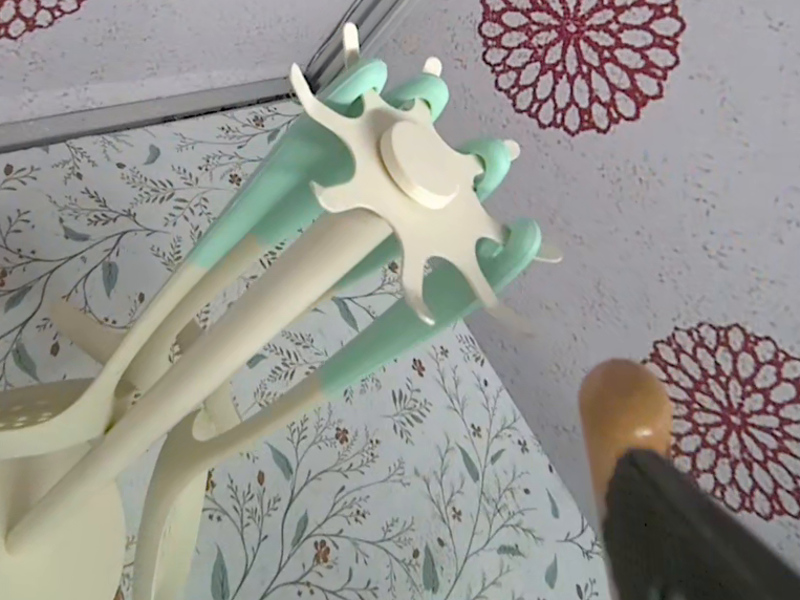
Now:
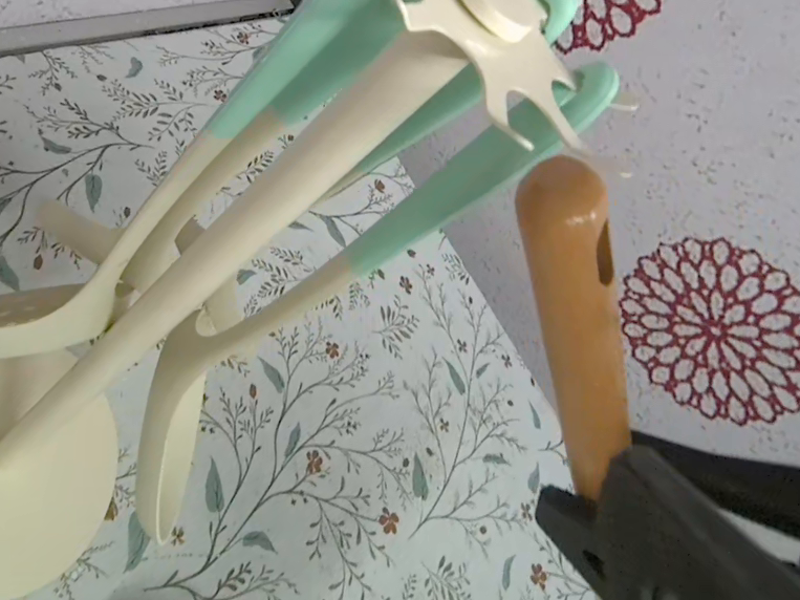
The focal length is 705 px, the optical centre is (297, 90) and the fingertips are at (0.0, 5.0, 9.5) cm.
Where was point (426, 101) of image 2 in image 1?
[371, 244]
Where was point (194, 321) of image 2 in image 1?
[192, 422]
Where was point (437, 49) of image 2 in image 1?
[370, 215]
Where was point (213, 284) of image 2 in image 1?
[208, 388]
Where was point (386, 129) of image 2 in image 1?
[339, 266]
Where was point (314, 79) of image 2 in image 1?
[280, 215]
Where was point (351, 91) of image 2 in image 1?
[310, 236]
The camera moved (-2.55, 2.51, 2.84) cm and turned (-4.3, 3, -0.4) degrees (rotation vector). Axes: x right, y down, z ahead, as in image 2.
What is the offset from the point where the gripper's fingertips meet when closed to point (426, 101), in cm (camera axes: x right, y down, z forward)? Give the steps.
Match in image 1: (371, 244)
Lens distortion: small
Without the rotation = (371, 244) rotated by (4.3, -3, 0.4) degrees = (332, 189)
Shift in x = 332 - 426 = -94 px
Pixels from centre = 332 - 297 = 35 px
Depth = (focal length · move right - pixels from centre · move ahead) / shift = (705 · (-2.55) - 35 · 2.84) / (-94) = (-1797.75 - 99.4) / (-94) = -1897.15 / (-94) = 20.2 cm
Right of the camera = (x - centre x) · depth / focal length = (426 - 297) · 20.2 / 705 = 3.7 cm
Down from the camera = (y - centre y) · depth / focal length = (101 - 90) · 20.2 / 705 = 0.3 cm
From the fingertips = (right, down, depth) - fingertips = (3.7, 0.3, 20.2) - (0.0, 5.0, 9.5) = (3.7, -4.7, 10.7) cm
Between the fingers? no
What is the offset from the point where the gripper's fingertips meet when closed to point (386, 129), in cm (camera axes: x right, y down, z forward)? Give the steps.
Match in image 1: (339, 266)
Lens distortion: small
Without the rotation = (339, 266) rotated by (4.3, -3, 0.4) degrees = (301, 211)
Shift in x = 301 - 386 = -85 px
Pixels from centre = 301 - 297 = 4 px
Depth = (focal length · move right - pixels from centre · move ahead) / shift = (705 · (-2.55) - 4 · 2.84) / (-85) = (-1797.75 - 11.36) / (-85) = -1809.11 / (-85) = 21.3 cm
Right of the camera = (x - centre x) · depth / focal length = (386 - 297) · 21.3 / 705 = 2.7 cm
Down from the camera = (y - centre y) · depth / focal length = (129 - 90) · 21.3 / 705 = 1.2 cm
From the fingertips = (right, down, depth) - fingertips = (2.7, 1.2, 21.3) - (0.0, 5.0, 9.5) = (2.7, -3.8, 11.8) cm
Between the fingers? no
